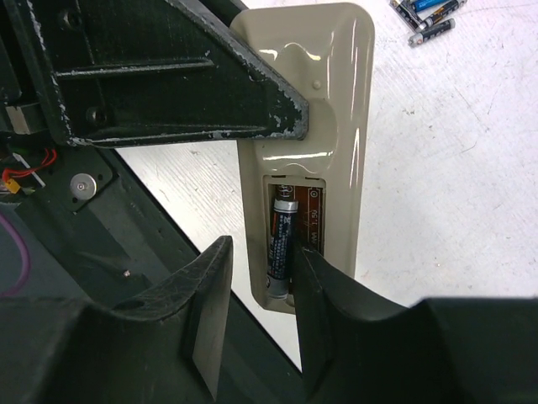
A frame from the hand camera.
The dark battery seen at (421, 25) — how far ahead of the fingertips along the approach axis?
9.9in.
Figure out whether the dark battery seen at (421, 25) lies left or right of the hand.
Right.
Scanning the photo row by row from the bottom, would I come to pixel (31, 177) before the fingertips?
No.
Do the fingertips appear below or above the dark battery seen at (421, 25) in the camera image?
Below.
